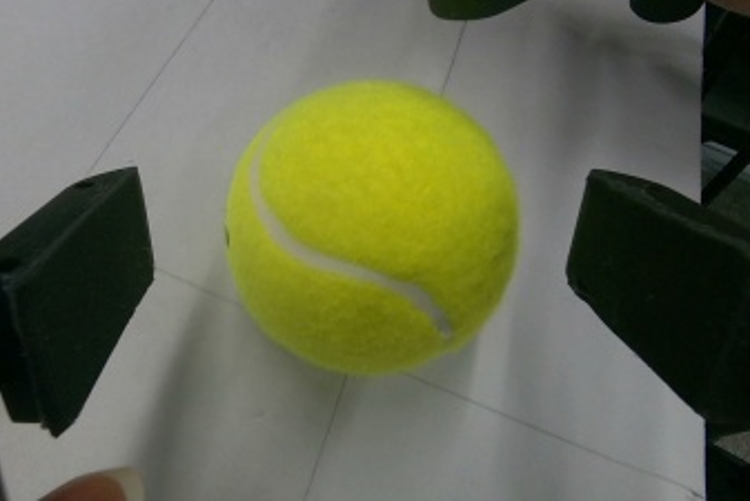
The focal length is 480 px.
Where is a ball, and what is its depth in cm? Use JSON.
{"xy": [370, 226], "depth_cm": 8.5}
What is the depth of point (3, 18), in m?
0.161
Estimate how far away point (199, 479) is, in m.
0.116
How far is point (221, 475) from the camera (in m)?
0.117
